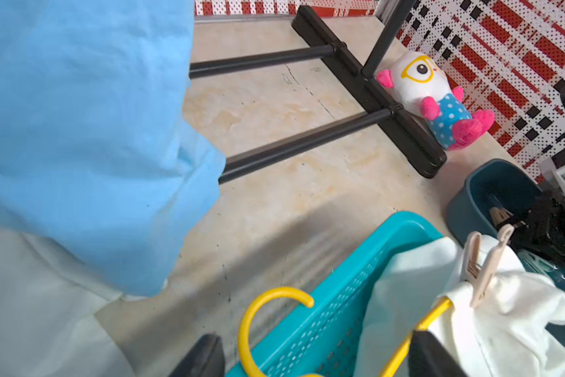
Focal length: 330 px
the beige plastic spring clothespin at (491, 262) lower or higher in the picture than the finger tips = higher
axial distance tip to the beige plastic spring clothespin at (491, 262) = 0.13 m
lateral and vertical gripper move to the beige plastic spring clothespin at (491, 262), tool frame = 0.14 m to the right, 0.09 m down
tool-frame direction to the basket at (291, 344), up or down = down
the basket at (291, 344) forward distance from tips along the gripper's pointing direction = 0.09 m
